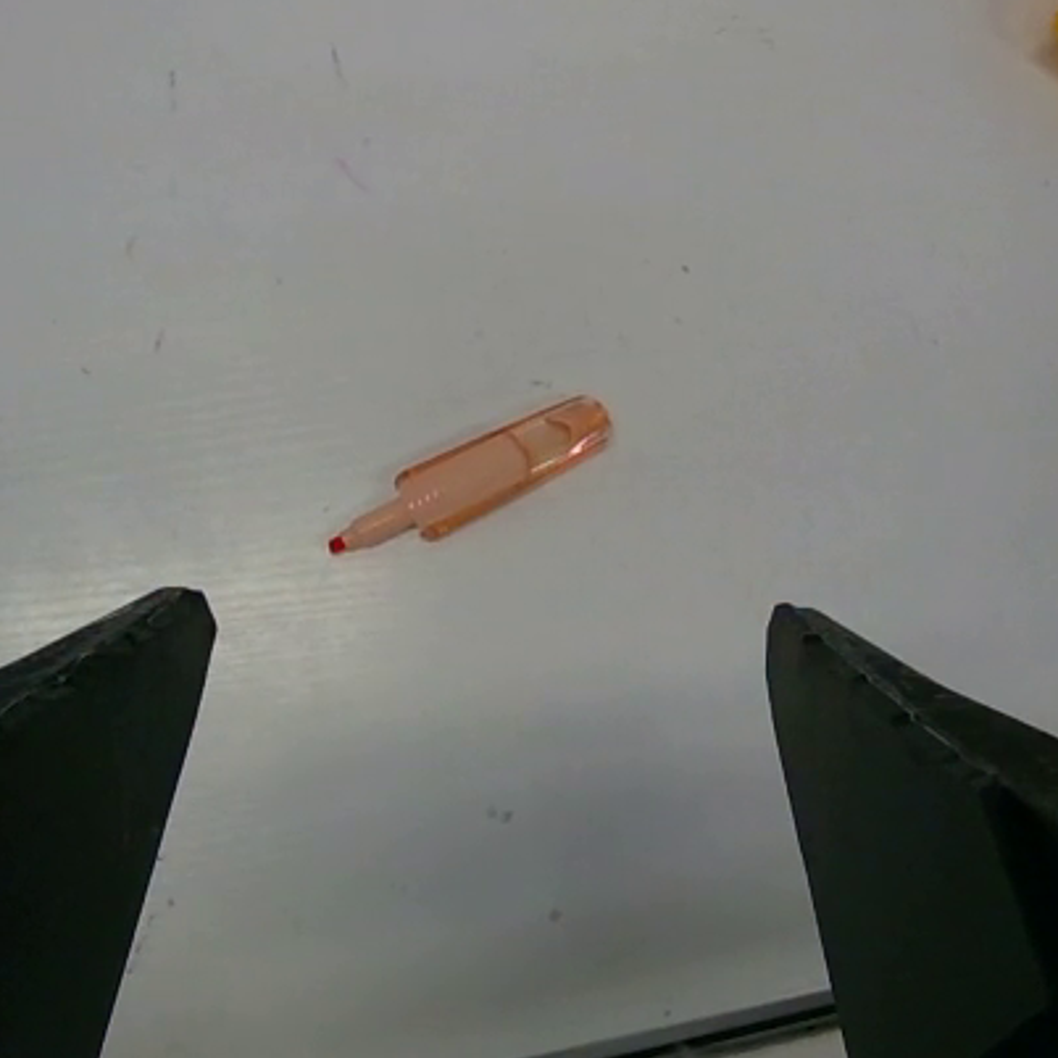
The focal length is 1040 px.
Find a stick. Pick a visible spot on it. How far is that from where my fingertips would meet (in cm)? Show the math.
Where the fingertips would meet: at (481, 620), depth ≈ 14.9 cm
Stick: at (472, 475), depth ≈ 37.7 cm
Forward = object depth - fingertip depth = 37.7 - 14.9 = 22.8 cm
Right of the fingertips ≈ -1.3 cm
Down from the fingertips ≈ -2.7 cm
Total distance = √(forward² + right² + down²) = √(22.8² + (-1.3)² + (-2.7)²) = 23.0 cm
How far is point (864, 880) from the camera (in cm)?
10.7
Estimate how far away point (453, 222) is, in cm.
40.5
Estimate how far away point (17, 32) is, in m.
0.39
